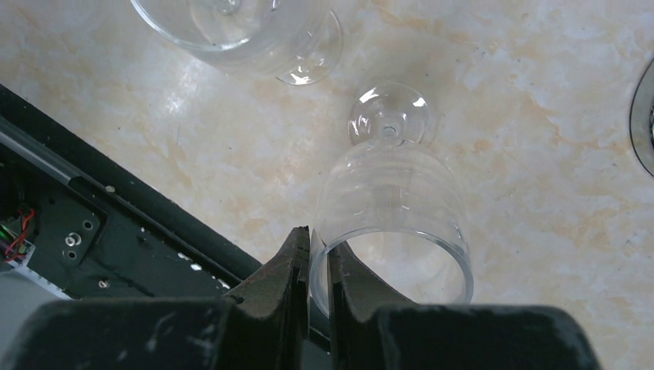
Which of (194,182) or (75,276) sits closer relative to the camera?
(194,182)

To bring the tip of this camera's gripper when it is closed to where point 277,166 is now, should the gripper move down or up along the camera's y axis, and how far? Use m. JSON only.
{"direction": "up", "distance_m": 0.039}

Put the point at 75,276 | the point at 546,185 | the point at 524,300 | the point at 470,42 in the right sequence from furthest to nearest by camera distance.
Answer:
1. the point at 75,276
2. the point at 524,300
3. the point at 546,185
4. the point at 470,42

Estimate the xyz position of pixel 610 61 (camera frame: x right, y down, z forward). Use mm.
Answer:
(218, -97, 254)

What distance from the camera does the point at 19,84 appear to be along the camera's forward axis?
29.9cm

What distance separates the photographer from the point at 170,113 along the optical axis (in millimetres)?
294

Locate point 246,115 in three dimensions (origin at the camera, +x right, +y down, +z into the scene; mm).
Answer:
(-70, -62, 289)

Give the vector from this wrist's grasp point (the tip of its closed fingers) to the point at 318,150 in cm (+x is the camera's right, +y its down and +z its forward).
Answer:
(-0.4, -5.2, 14.3)

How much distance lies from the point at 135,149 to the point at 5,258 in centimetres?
18.7

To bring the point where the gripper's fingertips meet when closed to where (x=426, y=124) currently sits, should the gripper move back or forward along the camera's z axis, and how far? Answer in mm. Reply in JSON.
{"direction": "forward", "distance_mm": 129}

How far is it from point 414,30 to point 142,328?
280 millimetres

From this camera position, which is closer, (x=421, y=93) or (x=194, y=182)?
(x=421, y=93)

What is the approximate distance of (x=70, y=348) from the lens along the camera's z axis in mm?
31

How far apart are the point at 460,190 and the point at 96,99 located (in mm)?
333

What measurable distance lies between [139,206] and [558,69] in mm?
389

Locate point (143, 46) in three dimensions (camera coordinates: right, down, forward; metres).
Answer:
(-0.157, -0.120, 0.281)

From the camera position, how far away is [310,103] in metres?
0.282

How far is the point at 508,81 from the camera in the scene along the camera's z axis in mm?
264

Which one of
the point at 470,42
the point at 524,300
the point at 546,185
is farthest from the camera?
the point at 524,300

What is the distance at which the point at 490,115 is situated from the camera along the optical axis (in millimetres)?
272

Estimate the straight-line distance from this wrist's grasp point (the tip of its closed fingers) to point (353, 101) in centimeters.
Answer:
16.1

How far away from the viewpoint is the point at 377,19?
0.260m

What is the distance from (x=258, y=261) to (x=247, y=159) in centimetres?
10.3

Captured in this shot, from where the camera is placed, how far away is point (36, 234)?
329 mm

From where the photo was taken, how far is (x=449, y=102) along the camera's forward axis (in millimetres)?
272

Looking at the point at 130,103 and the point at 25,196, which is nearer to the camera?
the point at 130,103

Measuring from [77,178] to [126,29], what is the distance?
0.492ft
